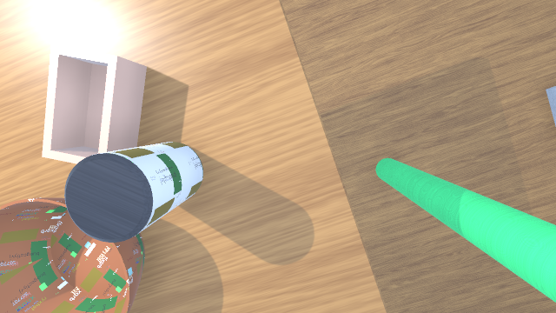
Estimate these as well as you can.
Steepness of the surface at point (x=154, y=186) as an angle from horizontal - 89°
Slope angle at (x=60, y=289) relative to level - 68°
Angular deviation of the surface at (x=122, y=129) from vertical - 0°
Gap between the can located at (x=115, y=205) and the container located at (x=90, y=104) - 0.014 m
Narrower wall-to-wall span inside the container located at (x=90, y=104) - 0.047 m
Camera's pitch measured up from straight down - 8°
